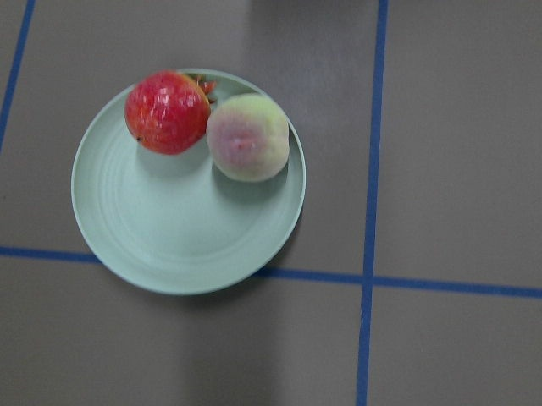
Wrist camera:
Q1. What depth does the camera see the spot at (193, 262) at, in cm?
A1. 38.7 centimeters

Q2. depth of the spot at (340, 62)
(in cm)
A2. 42.6 centimeters

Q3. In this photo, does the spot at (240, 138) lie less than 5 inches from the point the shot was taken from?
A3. nope

